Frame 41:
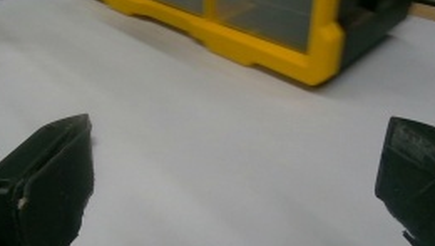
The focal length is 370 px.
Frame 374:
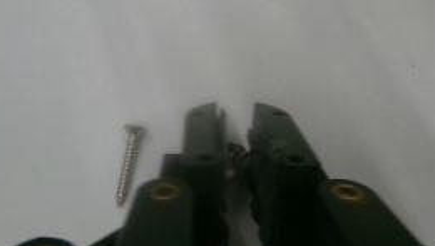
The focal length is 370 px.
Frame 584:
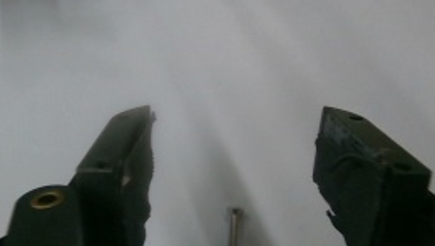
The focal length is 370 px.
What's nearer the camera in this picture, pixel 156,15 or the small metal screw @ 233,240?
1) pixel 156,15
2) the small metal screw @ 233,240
2) the small metal screw @ 233,240
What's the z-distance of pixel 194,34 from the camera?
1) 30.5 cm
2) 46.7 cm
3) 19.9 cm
3) 19.9 cm
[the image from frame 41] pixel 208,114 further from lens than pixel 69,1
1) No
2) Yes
1) No
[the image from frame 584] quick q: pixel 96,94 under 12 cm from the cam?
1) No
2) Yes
1) No
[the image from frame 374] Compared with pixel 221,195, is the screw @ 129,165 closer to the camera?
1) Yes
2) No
2) No
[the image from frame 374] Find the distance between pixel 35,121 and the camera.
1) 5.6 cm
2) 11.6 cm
2) 11.6 cm
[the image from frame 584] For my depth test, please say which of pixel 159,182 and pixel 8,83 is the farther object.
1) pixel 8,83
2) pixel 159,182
1) pixel 8,83
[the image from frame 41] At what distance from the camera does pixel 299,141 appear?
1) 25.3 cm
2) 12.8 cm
1) 25.3 cm
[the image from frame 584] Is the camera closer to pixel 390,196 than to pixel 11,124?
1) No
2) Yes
2) Yes
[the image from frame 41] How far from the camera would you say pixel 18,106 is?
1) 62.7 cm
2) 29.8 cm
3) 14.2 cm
2) 29.8 cm
